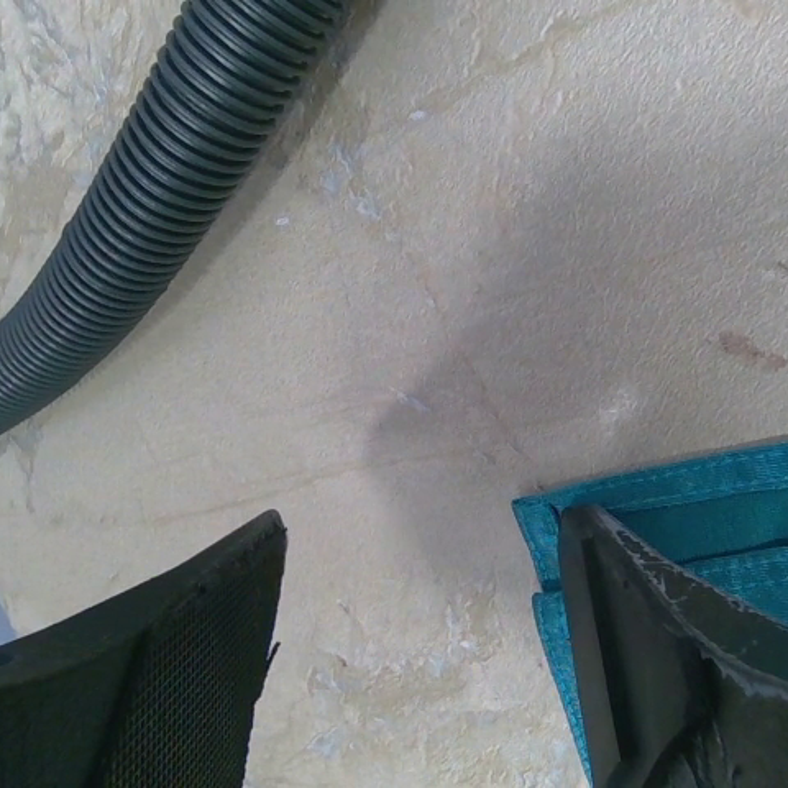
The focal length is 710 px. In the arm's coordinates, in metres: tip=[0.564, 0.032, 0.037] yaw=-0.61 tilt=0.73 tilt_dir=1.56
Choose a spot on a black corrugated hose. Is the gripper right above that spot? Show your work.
Black corrugated hose: at (243, 45)
Where the gripper would land: (469, 493)
Error right in the picture ≈ -0.035 m
Error up in the picture ≈ 0.093 m
Picture right, in the arm's axes = (cos(yaw), sin(yaw)) = (cos(-0.61), sin(-0.61)) = (0.820, -0.573)
Picture up, in the arm's axes = (-sin(yaw), cos(yaw)) = (0.573, 0.820)
Move = error right * picture right + error up * picture up = -0.035 * (0.820, -0.573) + 0.093 * (0.573, 0.820) = (0.025, 0.096) m
Target = tip + move = (0.564, 0.032) + (0.025, 0.096) = (0.589, 0.128) m
Distance to move = sqrt(0.025^2 + 0.096^2) = 0.099 m
Lined up (within 0.02 m)? 0.099 >= 0.02, so no
